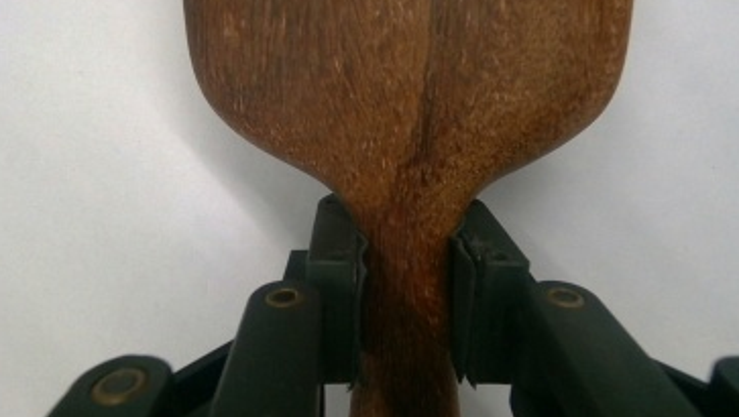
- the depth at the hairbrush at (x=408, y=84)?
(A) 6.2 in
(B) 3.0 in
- B
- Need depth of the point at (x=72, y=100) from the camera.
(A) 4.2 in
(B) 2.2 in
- A
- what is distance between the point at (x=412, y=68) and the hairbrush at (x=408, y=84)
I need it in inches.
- 0.1 in
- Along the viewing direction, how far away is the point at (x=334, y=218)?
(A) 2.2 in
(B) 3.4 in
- B
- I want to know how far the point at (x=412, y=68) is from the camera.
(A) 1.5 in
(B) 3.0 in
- B
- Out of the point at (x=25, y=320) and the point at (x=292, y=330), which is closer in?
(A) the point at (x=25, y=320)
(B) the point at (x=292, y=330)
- B
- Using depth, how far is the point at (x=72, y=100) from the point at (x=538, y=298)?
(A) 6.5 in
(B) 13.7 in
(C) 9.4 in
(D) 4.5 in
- D
